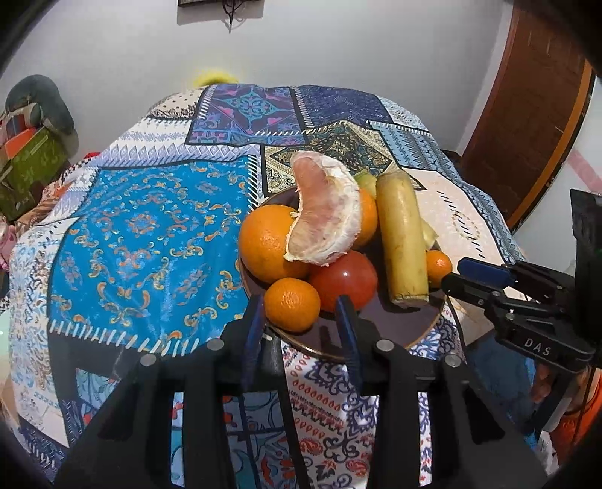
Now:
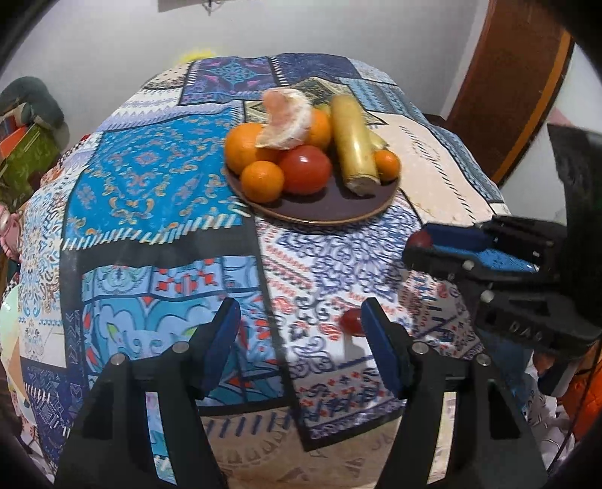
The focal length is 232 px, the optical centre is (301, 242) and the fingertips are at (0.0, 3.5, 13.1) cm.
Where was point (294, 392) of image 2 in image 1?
out of view
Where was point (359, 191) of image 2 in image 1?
[404, 305]
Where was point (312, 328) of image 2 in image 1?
[340, 466]
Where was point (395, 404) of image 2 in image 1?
out of view
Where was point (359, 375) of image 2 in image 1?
out of view
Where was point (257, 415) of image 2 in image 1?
out of view
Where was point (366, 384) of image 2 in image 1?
out of view
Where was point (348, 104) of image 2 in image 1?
[400, 189]
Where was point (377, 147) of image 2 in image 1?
[427, 242]
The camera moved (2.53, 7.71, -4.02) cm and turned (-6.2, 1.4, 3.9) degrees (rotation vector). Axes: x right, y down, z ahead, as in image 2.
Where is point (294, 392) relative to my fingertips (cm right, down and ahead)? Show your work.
In image 1: out of view, so can't triangulate
Depth by eye ≈ 12.5 cm
Right of the camera ≈ -0.4 cm
Down from the camera ≈ 9.5 cm
From the fingertips = (right, down, depth) - fingertips = (-0.4, 9.5, 12.5) - (0.0, 3.5, 13.1) = (-0.4, 6.0, -0.6) cm
Between the fingers? no
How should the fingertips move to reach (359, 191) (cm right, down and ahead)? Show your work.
In image 1: (404, 305)
Lens distortion: too large to triangulate
Depth by eye ≈ 21.7 cm
Right of the camera ≈ 5.7 cm
Down from the camera ≈ -5.0 cm
From the fingertips = (right, down, depth) - fingertips = (5.7, -5.0, 21.7) - (0.0, 3.5, 13.1) = (5.7, -8.5, 8.6) cm
Between the fingers? no
